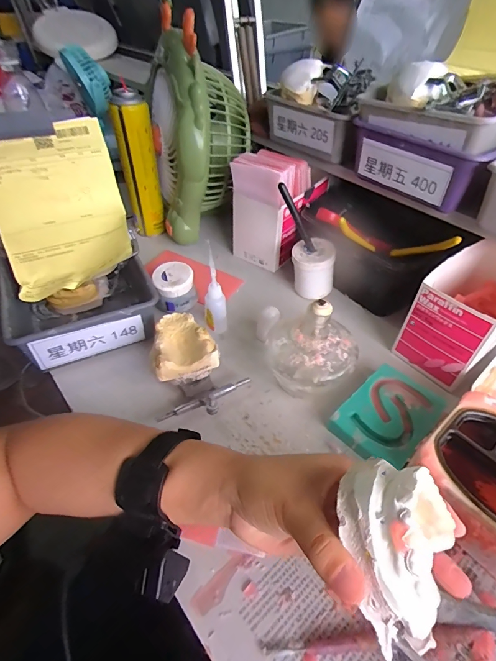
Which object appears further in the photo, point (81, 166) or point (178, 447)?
point (81, 166)

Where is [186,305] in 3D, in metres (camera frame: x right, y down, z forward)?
(-0.080, -0.032, 0.465)

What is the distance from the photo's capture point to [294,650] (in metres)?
0.243

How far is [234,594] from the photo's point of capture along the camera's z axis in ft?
0.867

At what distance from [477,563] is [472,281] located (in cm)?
33.0

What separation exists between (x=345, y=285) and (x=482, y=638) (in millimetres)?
377

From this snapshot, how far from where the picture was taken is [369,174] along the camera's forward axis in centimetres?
45.4

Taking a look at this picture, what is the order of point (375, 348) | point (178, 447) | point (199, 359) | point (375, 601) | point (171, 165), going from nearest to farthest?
point (375, 601), point (178, 447), point (199, 359), point (375, 348), point (171, 165)

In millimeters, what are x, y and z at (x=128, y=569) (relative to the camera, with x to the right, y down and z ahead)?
(-188, 376, 568)

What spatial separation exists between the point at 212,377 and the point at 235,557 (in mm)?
172

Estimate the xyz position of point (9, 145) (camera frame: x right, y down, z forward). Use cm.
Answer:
(-27.0, -21.0, 40.8)

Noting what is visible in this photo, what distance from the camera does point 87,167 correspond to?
44.9 cm

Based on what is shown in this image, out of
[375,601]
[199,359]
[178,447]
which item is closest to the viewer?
[375,601]

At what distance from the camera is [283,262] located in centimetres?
55.5

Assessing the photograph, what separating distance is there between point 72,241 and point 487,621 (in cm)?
51.6

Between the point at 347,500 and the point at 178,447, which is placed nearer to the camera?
the point at 347,500

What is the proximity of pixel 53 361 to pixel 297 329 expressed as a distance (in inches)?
10.38

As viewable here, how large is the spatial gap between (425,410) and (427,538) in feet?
0.569

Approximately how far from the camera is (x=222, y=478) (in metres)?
0.241

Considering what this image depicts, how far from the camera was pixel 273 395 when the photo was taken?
1.273 ft

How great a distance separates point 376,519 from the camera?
0.581 feet

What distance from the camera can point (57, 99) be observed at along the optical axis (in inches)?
44.44

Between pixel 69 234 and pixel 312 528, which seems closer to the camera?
pixel 312 528
